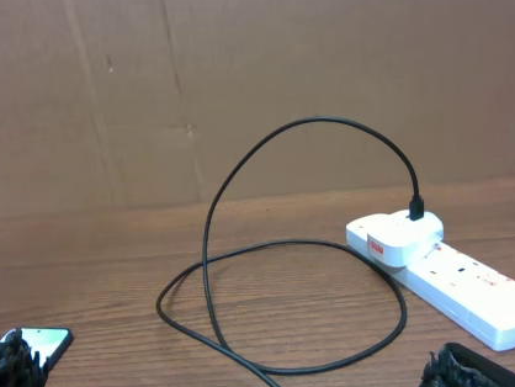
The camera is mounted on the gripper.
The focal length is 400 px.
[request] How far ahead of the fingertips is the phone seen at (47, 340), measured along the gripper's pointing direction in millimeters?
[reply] 226 millimetres
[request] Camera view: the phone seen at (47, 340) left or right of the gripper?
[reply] left
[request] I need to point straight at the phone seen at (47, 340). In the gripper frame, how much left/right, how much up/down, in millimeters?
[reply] left 190 millimetres, then down 198 millimetres
